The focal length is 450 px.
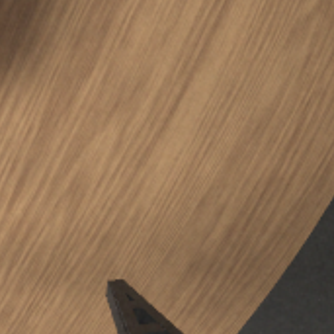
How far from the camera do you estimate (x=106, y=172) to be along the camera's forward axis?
5.42 inches

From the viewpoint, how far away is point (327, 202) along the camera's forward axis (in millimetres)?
175

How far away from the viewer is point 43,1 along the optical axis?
0.367 feet

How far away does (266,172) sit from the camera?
0.521ft

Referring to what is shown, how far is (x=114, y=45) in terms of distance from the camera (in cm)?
12.3

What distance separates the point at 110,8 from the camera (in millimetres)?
119

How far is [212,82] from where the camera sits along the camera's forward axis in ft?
0.453
